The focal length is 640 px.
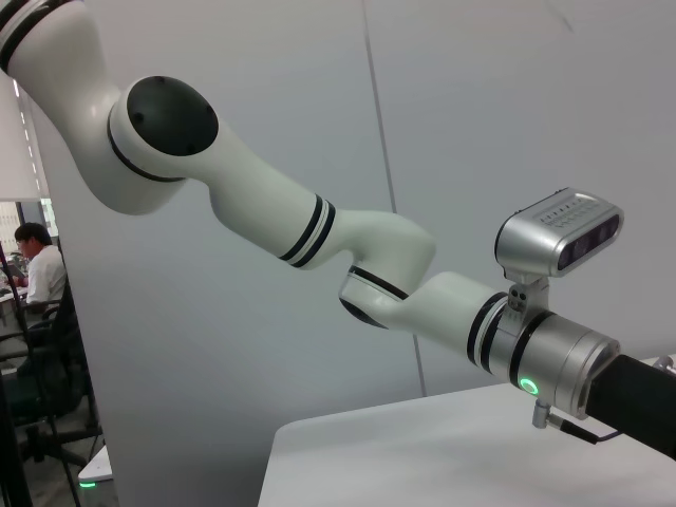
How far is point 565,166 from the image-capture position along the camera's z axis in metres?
0.81

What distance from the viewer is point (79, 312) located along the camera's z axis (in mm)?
826

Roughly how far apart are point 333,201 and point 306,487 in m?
0.35

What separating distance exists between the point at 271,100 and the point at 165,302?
0.29 meters

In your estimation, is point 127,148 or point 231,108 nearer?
point 127,148

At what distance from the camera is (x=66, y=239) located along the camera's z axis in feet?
2.66

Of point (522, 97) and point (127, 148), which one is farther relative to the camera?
point (522, 97)

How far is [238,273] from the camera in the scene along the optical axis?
2.690 ft

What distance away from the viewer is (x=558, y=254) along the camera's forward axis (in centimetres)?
40.6

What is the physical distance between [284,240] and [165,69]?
1.331 feet

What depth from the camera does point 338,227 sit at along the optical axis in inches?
19.91

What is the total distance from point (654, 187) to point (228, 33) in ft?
1.84

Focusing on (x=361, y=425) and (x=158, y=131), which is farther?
(x=361, y=425)

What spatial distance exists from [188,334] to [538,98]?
1.747 feet

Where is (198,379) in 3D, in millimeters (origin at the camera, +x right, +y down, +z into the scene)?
(-193, 164, 842)

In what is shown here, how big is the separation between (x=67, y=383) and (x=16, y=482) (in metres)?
2.17

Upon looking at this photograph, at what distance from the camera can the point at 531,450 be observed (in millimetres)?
636

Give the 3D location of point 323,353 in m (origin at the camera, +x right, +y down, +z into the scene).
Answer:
(-0.028, 0.129, 0.837)

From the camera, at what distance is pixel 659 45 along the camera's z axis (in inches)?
30.90

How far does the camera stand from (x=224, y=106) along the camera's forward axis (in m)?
0.79

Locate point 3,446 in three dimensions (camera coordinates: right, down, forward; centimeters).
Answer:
(-75.4, 42.3, 142.6)
